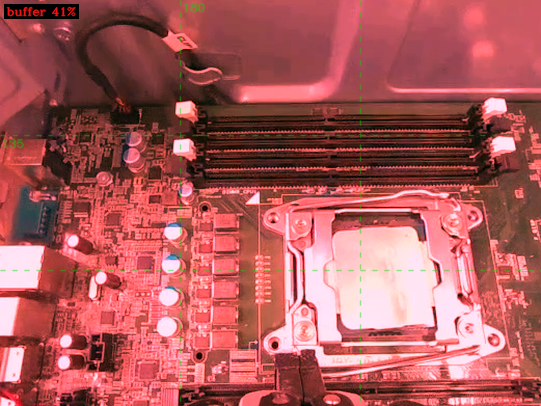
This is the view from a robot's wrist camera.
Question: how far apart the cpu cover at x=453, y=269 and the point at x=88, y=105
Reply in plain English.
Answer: The point at x=88, y=105 lies at a distance from the cpu cover at x=453, y=269 of about 0.194 m.

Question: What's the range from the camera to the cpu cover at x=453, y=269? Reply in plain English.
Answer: Looking through the camera, the cpu cover at x=453, y=269 is about 0.179 m away.

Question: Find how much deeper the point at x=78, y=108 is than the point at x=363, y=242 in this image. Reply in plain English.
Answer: How much farther the point at x=78, y=108 is than the point at x=363, y=242 from the camera: 0.033 m.

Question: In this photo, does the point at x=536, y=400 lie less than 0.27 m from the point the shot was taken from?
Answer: Yes.

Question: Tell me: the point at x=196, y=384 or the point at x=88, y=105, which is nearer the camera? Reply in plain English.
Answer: In the depth comparison of the point at x=196, y=384 and the point at x=88, y=105, the closer one is the point at x=196, y=384.

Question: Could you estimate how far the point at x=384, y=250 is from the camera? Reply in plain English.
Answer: Looking through the camera, the point at x=384, y=250 is about 0.179 m away.

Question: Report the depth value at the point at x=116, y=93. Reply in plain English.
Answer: The distance from the camera to the point at x=116, y=93 comes out to 0.199 m.

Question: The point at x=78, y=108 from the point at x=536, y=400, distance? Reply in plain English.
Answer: The point at x=78, y=108 and the point at x=536, y=400 sit about 0.247 m from each other.

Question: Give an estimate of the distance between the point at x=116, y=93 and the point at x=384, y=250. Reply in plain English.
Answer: Going straight from the point at x=116, y=93 to the point at x=384, y=250 covers 0.145 m.

